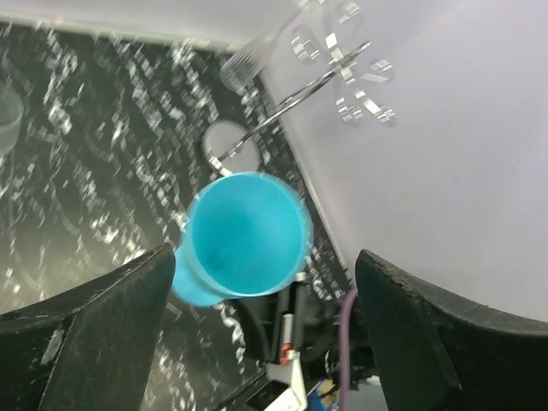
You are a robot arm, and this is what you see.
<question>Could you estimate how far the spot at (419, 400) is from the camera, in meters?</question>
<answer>0.083 m</answer>
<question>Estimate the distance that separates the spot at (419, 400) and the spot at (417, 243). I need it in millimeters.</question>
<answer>765 mm</answer>
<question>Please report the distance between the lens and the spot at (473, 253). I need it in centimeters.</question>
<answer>71.9 cm</answer>
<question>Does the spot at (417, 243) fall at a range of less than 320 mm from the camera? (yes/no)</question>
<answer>No</answer>
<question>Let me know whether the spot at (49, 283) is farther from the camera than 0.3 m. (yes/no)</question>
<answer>Yes</answer>
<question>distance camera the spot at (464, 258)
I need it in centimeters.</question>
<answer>73.2 cm</answer>
